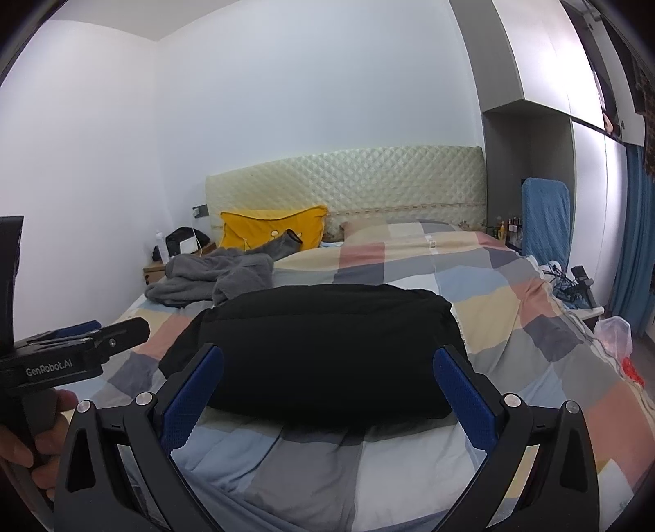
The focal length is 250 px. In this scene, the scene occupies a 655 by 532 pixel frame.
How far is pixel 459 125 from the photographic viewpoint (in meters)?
1.149

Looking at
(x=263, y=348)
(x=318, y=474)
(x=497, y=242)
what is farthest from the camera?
(x=497, y=242)

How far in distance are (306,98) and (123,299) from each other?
65.87 inches

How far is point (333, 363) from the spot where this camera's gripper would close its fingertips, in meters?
0.239

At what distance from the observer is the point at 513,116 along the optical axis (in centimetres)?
91.8

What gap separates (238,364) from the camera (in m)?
0.375

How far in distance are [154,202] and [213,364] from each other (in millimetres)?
1932

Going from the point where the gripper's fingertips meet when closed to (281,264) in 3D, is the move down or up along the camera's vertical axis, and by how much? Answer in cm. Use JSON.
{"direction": "up", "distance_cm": 7.0}

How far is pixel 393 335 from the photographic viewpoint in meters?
0.350

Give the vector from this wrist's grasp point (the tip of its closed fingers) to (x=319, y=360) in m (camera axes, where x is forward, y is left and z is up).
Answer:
(0.226, 0.007, -0.093)

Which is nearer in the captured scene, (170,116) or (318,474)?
(318,474)

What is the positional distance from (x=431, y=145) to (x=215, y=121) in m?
1.373

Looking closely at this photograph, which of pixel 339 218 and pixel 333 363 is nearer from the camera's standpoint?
pixel 333 363

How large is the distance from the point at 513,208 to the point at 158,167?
2.482 meters

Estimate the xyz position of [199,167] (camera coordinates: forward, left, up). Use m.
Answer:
(1.495, 0.869, 0.735)

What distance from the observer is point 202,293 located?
84.1 centimetres

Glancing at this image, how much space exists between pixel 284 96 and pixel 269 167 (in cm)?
48.2

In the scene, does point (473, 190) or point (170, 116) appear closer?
point (473, 190)

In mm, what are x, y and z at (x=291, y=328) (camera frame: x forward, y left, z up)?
(405, 54, -91)

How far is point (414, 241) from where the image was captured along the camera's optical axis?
1018 mm

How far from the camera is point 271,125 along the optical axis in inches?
52.38

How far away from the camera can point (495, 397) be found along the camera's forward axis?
0.068 m

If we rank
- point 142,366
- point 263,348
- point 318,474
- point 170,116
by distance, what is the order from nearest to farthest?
point 318,474 < point 263,348 < point 142,366 < point 170,116

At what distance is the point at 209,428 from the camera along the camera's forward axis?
357mm

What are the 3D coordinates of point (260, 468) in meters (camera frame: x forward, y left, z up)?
(0.286, 0.095, -0.294)

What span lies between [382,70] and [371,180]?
72.7 cm

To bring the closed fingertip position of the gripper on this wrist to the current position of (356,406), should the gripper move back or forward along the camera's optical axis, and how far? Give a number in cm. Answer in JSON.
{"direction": "forward", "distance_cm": 18.4}
